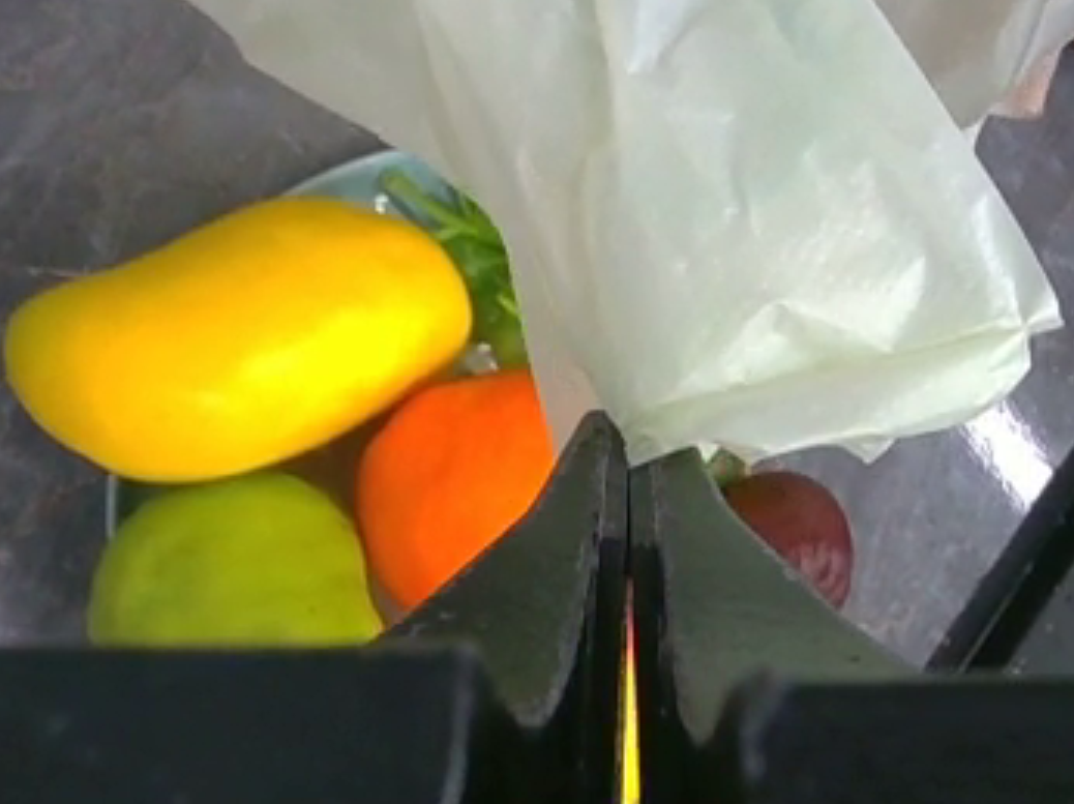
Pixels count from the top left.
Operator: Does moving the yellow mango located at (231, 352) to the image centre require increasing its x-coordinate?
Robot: yes
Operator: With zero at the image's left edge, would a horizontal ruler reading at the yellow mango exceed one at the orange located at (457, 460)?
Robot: no
